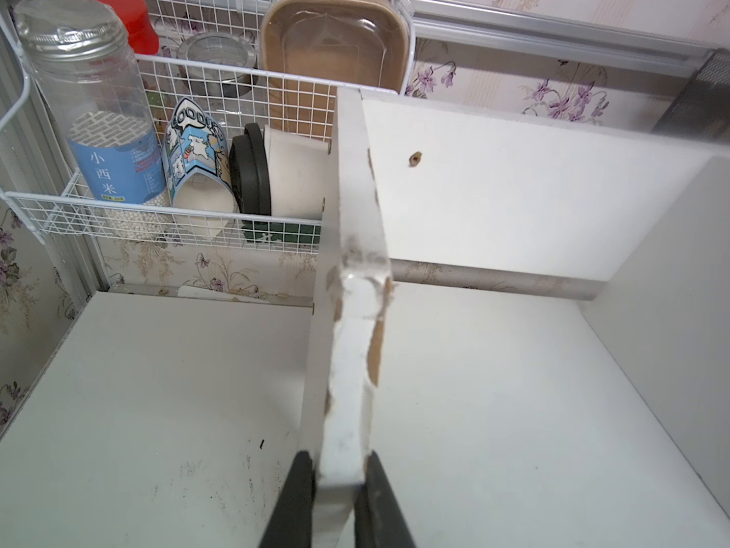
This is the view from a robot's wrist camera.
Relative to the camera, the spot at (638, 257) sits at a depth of 21 centimetres.
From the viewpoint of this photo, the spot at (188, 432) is 37 centimetres away.
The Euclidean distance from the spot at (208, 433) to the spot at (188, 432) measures 2 centimetres.
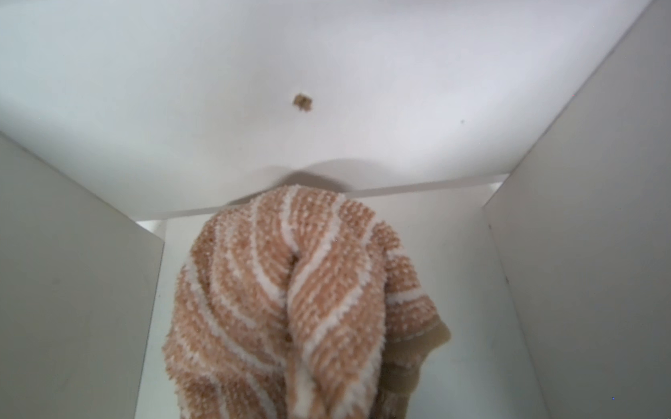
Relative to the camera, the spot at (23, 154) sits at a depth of 8 centimetres.
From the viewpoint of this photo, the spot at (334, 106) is 8 centimetres away.
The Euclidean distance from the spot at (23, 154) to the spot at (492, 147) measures 15 centimetres.
